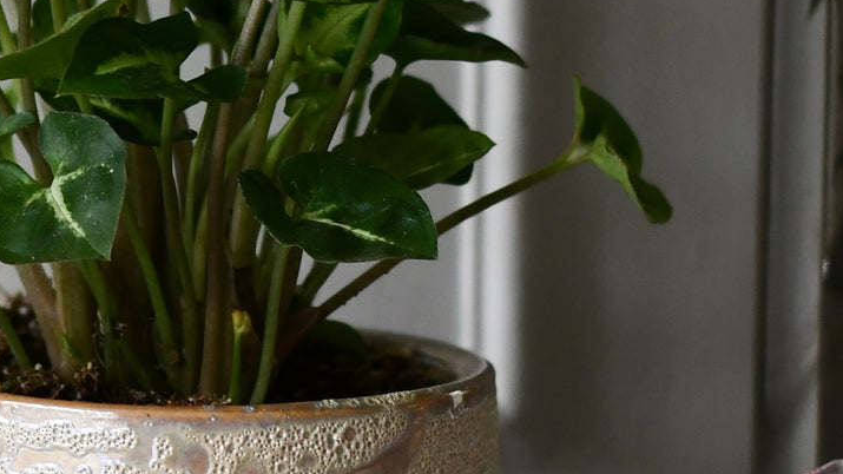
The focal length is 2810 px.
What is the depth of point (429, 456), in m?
0.602
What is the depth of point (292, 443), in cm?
58.7
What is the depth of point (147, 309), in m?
0.628
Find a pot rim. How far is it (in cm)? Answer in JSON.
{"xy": [449, 356], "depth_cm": 65.9}
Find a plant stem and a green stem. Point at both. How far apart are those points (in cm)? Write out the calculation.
Plant stem: at (442, 230), depth ≈ 61.6 cm
Green stem: at (380, 2), depth ≈ 57.6 cm
Gap across the image ≈ 4.9 cm
Depth gap = 61.6 − 57.6 = 4.0 cm
Distance = √(gap across the image² + depth gap²) = √(4.9² + 4.0²) = 6.3 cm
